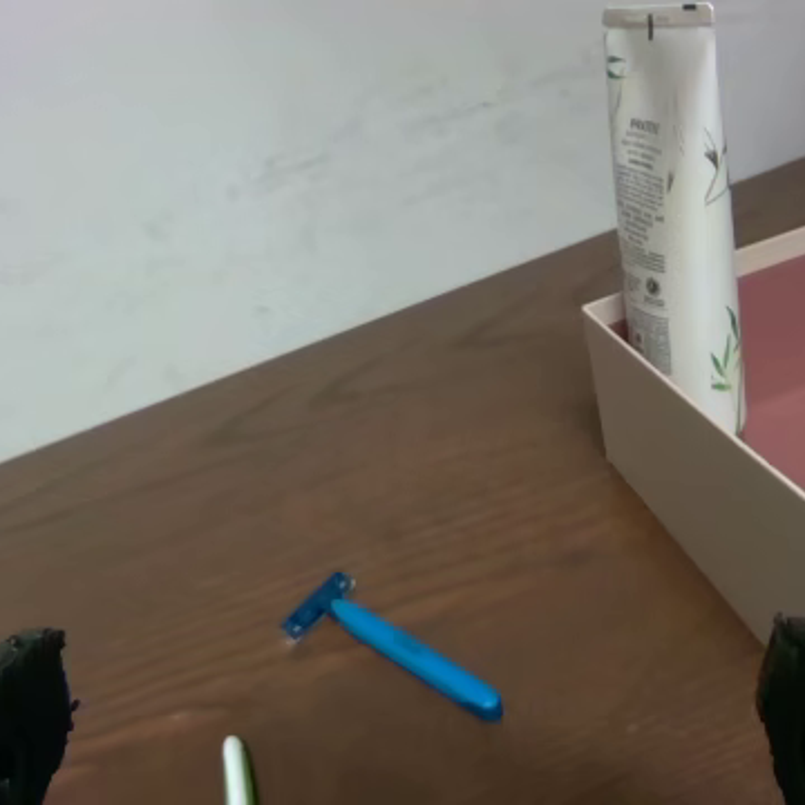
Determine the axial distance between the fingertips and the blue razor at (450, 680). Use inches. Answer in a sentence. In the gripper's forward direction, the gap from the tips to the blue razor at (450, 680) measures 5.4 in.
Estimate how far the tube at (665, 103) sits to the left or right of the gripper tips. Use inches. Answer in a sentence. Measured left/right from the fingertips, the tube at (665, 103) sits 4.0 in to the right.
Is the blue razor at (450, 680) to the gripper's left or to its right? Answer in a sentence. Horizontally, the blue razor at (450, 680) is offset from the gripper to the right.
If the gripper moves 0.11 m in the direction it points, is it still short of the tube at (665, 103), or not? Yes.
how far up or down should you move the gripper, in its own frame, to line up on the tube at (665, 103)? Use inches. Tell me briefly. Move 2.1 in up.
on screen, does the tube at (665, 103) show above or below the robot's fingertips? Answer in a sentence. The tube at (665, 103) appears above the robot's fingertips in the 2D image.
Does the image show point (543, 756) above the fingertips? No.
